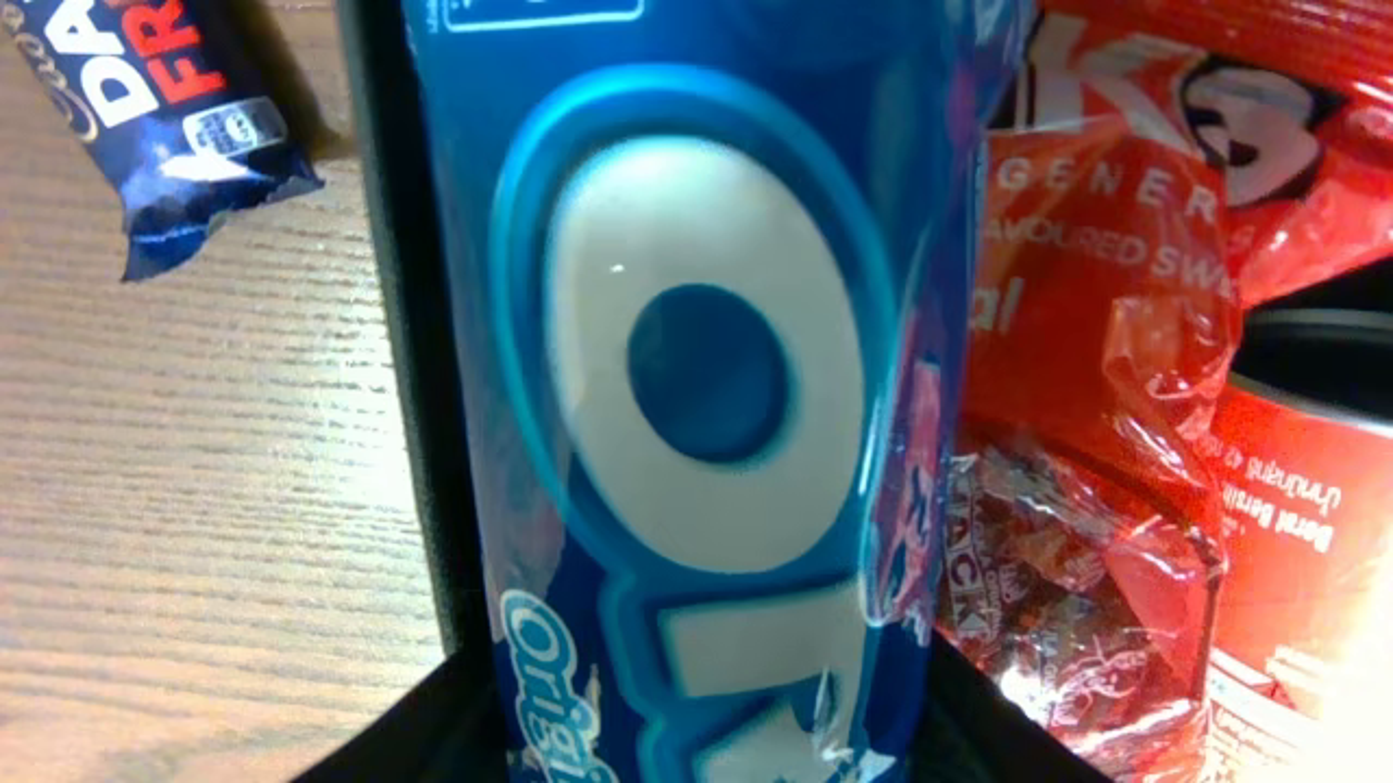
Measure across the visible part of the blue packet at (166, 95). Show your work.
True size ≈ 2.9 cm
Edge pixels: (79, 138), (243, 58)
Size in pixels = √((243 − 79)² + (138 − 58)²) = 182 px
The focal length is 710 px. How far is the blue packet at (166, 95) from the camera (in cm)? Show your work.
Distance from the camera = focal length × true size ÷ size in pixels = 710 × 2.9 ÷ 182 = 11.3 cm
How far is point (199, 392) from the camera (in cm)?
15.2
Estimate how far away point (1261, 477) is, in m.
0.11
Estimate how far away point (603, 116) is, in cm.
4.9
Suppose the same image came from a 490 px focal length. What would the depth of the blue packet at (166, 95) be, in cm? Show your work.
Distance from the camera = focal length × true size ÷ size in pixels = 490 × 2.9 ÷ 182 = 7.8 cm
